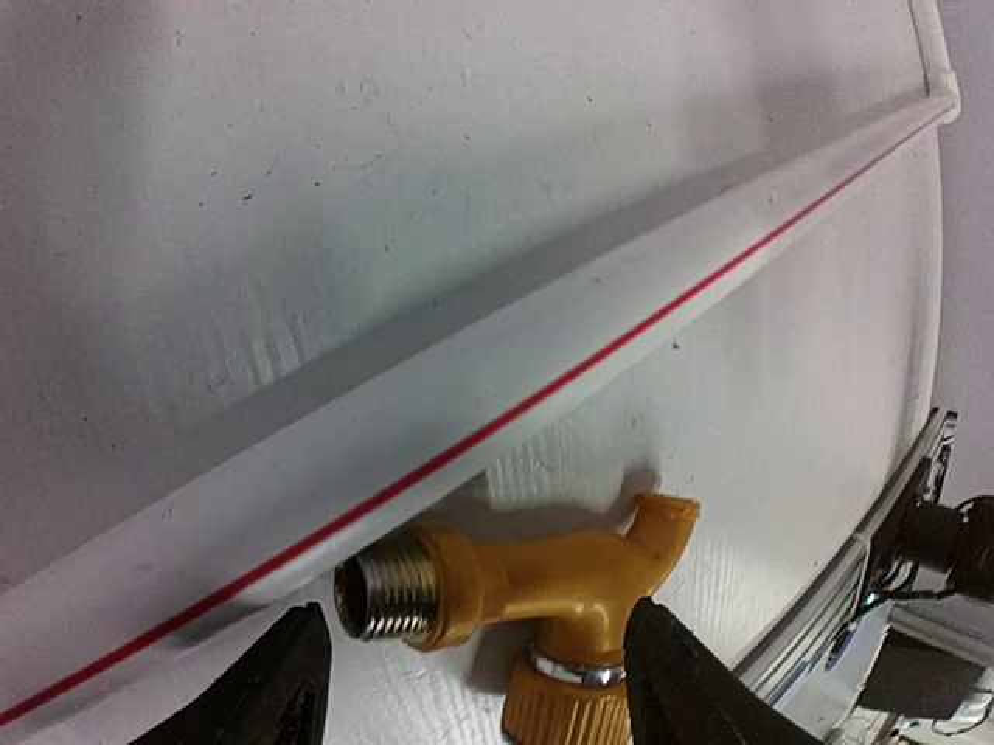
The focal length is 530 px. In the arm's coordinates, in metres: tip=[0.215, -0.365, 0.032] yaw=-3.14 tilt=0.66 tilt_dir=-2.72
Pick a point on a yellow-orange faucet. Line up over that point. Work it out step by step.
Yellow-orange faucet: at (423, 585)
Spot straight below the gripper: (473, 620)
Offset right in the picture ≈ -0.009 m
Offset up in the picture ≈ 0.009 m
Picture right, in the arm's axes = (cos(yaw), sin(yaw)) = (cos(-3.14), sin(-3.14)) = (-1.000, -0.002)
Picture up, in the arm's axes = (-sin(yaw), cos(yaw)) = (0.002, -1.000)
Move = offset right * picture right + offset up * picture up = -0.009 * (-1.000, -0.002) + 0.009 * (0.002, -1.000) = (0.009, -0.009) m
New position = tip + move = (0.215, -0.365) + (0.009, -0.009) = (0.224, -0.374) m
Distance to move = sqrt(0.009^2 + (-0.009)^2) = 0.013 m
Lined up to begin with (within 0.02 m)? 0.013 < 0.02, so yes
